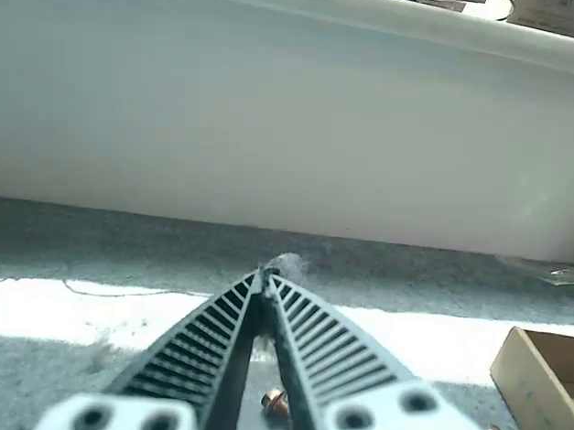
<question>I need the actual distance from the spot at <425, 23> to the spot at <442, 327>, not the on-screen one. (Unit: centimetres) Leave out the unit.</question>
<answer>28.1</answer>
<question>What's the as-the-crow-flies distance from the spot at <214, 66> to the spot at <514, 371> (centimetres)? Leave out the unit.</question>
<answer>37.1</answer>
<question>I'm wondering how far the spot at <477, 392> is from the spot at <449, 50>. (Unit: centimetres) Leave out the unit.</question>
<answer>31.7</answer>
<question>What's the depth of the spot at <425, 23> in this frame (centimetres)? Leave out the unit.</question>
<answer>37.9</answer>
